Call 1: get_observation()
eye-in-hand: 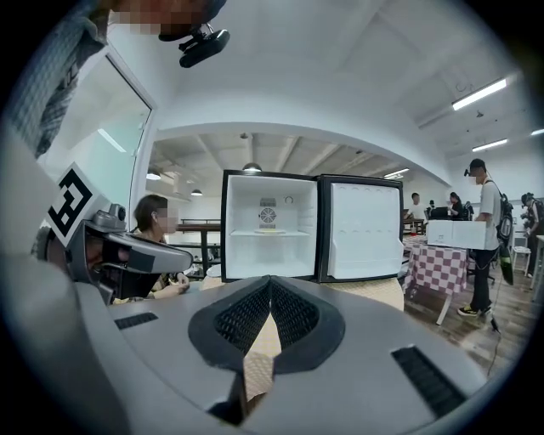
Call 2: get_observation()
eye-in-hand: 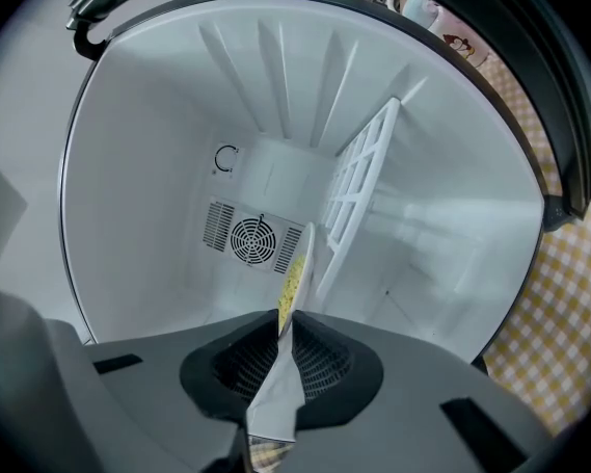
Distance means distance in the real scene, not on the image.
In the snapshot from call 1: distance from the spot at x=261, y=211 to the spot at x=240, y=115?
51.2 in
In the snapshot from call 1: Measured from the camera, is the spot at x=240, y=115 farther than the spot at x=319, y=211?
Yes
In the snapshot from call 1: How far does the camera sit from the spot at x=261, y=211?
28.0 in
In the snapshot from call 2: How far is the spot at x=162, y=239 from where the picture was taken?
8.0 in
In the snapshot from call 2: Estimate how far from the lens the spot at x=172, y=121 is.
5.4 in
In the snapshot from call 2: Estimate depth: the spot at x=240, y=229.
10.2 in
